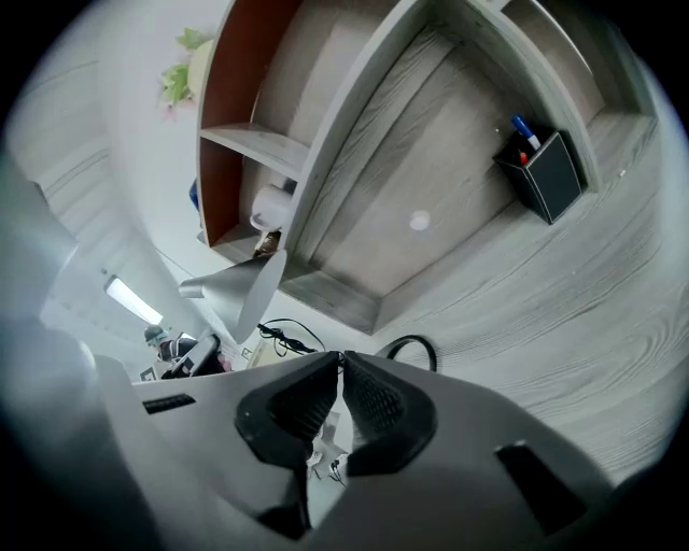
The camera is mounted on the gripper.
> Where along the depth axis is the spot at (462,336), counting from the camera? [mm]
That's 233 mm.
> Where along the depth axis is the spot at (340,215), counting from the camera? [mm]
That's 368 mm.
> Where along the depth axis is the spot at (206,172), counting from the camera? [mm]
That's 227 mm.
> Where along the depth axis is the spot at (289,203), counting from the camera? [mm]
That's 303 mm.
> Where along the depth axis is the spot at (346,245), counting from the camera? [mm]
That's 432 mm.
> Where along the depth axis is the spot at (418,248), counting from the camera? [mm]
That's 382 mm.
